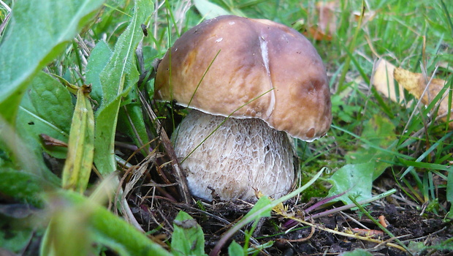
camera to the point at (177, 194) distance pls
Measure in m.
Maybe 0.279 m.
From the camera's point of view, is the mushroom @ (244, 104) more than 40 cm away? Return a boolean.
False
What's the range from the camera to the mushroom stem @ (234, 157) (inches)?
That's 11.7 in.
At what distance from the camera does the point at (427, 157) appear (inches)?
Somewhere near 12.9 in.
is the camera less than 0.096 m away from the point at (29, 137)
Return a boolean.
False
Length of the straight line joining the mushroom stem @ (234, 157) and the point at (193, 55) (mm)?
About 69 mm.
